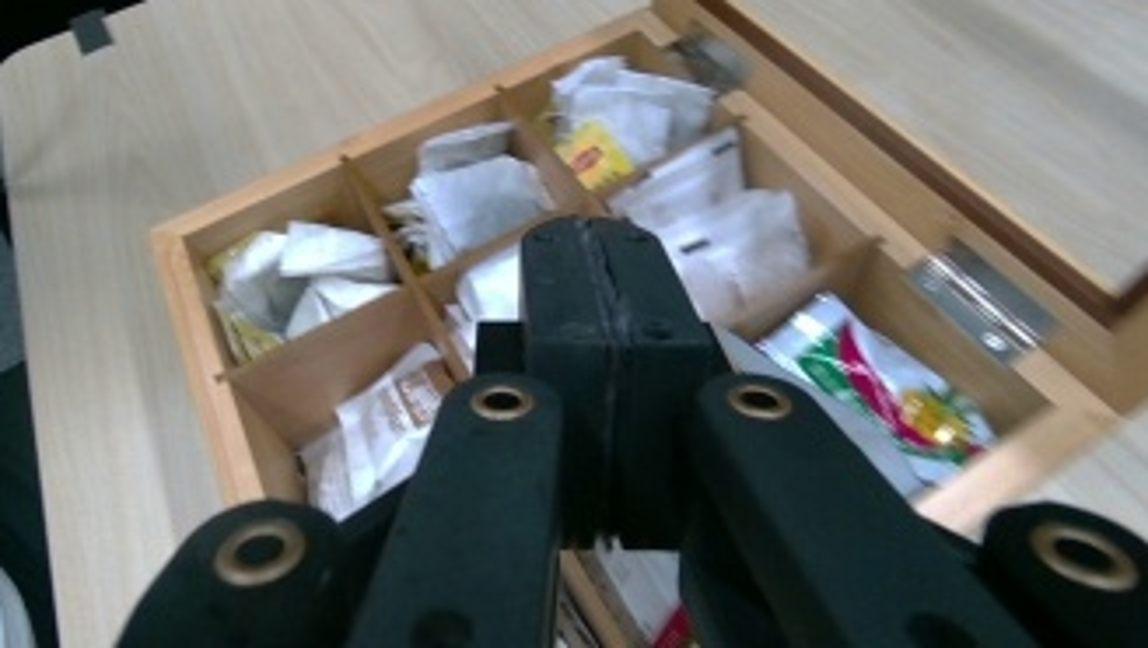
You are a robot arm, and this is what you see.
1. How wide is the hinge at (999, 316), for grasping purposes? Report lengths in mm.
19 millimeters
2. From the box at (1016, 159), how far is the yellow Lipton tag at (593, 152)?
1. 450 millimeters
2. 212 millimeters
2
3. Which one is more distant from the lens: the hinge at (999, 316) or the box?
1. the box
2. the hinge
1
